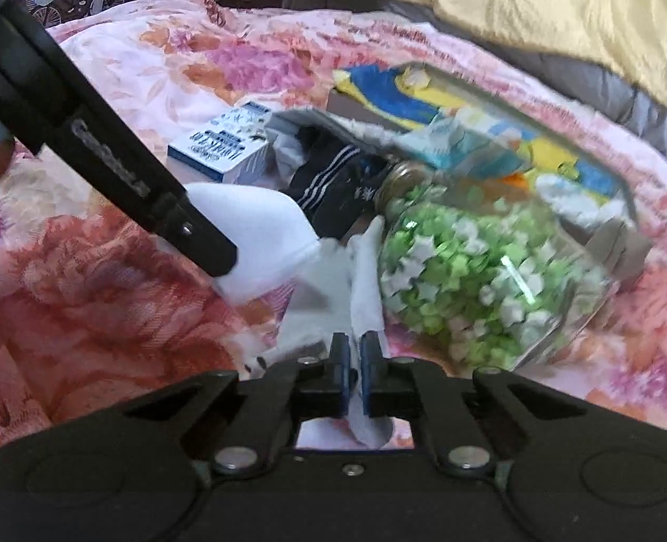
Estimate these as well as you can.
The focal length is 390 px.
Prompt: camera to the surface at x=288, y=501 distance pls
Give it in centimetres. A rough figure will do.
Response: The distance from the camera to the surface at x=288, y=501 is 5 centimetres.

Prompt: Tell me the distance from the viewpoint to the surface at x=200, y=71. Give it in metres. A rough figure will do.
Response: From the viewpoint of this photo, the surface at x=200, y=71 is 0.35 metres away.

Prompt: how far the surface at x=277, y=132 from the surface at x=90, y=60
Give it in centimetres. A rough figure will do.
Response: In the real scene, the surface at x=277, y=132 and the surface at x=90, y=60 are separated by 18 centimetres, point to point.

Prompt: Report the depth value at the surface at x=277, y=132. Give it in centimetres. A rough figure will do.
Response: The distance between the lens and the surface at x=277, y=132 is 28 centimetres.

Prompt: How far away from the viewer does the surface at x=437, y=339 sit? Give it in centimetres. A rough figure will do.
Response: The distance from the camera to the surface at x=437, y=339 is 21 centimetres.

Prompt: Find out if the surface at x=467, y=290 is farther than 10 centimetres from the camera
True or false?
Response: True

